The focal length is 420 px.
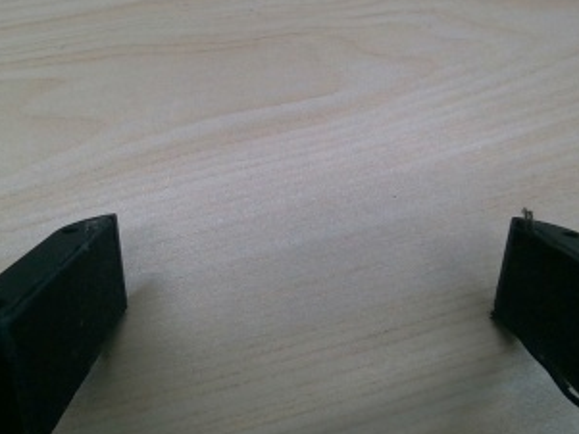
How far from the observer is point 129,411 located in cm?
8.8

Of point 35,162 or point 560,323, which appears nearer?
point 560,323

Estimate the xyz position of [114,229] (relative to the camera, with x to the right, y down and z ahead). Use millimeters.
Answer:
(-36, 3, 84)

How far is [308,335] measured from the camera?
97 millimetres

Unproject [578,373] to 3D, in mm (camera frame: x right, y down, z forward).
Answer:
(49, 26, 72)

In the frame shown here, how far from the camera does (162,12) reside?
146mm

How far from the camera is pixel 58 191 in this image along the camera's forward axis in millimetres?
112

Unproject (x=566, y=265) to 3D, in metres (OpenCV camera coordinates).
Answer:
(0.047, 0.008, 0.073)

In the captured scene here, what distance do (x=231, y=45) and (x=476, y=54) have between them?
0.081 metres

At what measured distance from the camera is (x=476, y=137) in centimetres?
12.3

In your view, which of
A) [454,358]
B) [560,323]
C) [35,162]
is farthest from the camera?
[35,162]

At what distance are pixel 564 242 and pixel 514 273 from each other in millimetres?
12

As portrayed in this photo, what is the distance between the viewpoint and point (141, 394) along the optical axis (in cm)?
9.0

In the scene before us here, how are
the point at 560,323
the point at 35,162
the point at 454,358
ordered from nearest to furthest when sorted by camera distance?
the point at 560,323 → the point at 454,358 → the point at 35,162

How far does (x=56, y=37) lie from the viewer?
5.49 inches

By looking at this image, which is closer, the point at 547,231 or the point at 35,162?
the point at 547,231

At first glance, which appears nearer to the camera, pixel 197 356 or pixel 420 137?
pixel 197 356

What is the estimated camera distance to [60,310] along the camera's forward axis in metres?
0.066

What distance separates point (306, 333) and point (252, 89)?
0.251 feet

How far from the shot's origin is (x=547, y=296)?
77 millimetres

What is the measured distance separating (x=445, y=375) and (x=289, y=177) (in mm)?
62

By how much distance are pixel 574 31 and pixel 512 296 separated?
0.113 m

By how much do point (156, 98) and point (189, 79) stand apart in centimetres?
1.2
